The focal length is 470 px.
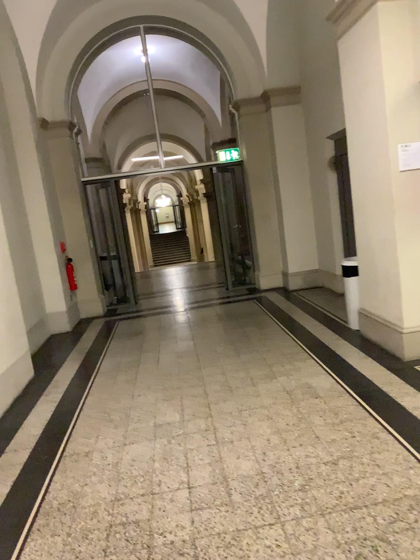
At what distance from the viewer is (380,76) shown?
3605 millimetres

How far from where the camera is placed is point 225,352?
4.64 metres

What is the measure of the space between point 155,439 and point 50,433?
0.85 m

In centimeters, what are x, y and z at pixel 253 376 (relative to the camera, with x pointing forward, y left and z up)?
(392, -38, -86)

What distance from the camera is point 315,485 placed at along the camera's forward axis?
2.35m

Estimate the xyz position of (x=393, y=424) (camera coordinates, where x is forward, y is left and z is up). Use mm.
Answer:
(2807, -1114, -908)

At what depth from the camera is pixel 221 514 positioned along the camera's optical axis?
2.24 metres

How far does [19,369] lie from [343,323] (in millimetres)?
3283

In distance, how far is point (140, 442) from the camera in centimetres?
303

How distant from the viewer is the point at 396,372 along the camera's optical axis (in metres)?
3.58

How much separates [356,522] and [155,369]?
2.62m

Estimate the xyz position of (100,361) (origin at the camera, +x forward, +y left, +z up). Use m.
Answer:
(4.83, 1.12, -0.90)

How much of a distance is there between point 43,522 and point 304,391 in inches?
76.6

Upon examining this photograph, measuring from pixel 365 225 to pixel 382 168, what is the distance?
2.04ft

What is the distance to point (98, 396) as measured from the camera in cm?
391

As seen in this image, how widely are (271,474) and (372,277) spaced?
2.35m

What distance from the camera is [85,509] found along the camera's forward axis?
241 cm

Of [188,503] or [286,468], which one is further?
[286,468]

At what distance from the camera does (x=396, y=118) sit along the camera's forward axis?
3588 mm
